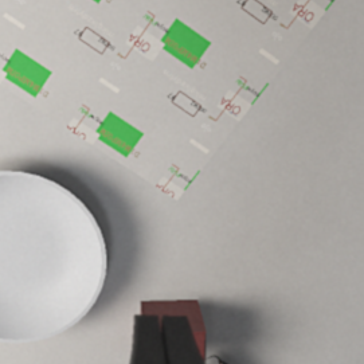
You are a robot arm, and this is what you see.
the spot at pixel column 328, row 235 vs the spot at pixel column 188, row 60 nearer camera:
spot at pixel column 188, row 60
the bowl seen at column 10, row 256 z-depth (m):
0.429
camera range to the spot at pixel column 340, row 308 (m):
0.480
